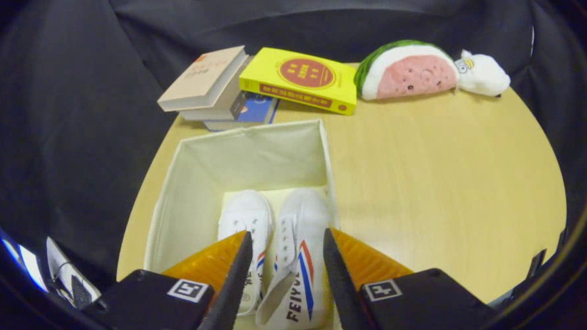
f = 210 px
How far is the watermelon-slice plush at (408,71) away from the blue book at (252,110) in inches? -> 14.7 inches
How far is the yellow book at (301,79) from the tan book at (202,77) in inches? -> 10.0 inches
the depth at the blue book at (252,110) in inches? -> 18.1 inches
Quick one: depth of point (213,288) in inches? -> 3.1 inches
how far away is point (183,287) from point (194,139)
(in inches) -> 9.0 inches
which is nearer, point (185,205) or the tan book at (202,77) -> point (185,205)
